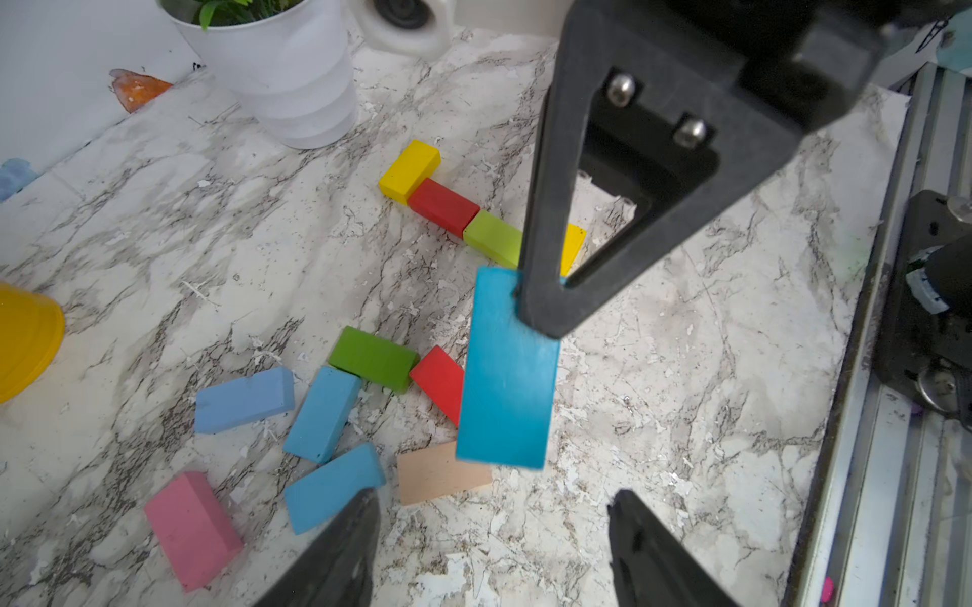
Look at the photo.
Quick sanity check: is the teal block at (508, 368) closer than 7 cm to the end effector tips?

yes

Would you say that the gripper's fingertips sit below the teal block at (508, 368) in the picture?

yes

